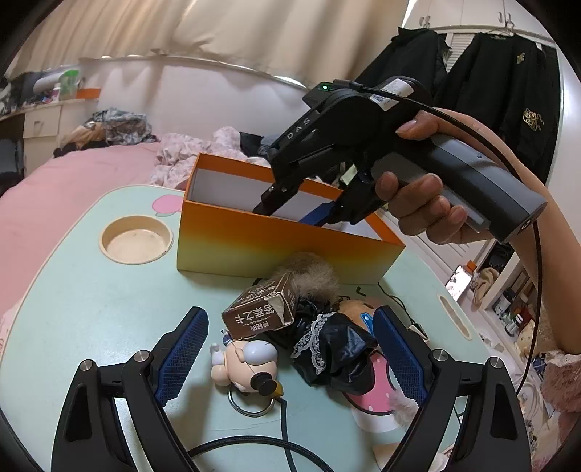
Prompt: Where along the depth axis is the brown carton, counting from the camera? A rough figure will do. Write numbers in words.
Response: twelve centimetres

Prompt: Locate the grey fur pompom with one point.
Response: (312,271)

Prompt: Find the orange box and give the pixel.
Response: (254,243)

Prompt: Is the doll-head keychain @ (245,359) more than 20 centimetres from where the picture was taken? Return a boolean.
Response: false

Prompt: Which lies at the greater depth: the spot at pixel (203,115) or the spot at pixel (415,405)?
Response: the spot at pixel (203,115)

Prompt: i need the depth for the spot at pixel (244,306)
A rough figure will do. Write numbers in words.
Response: twelve centimetres

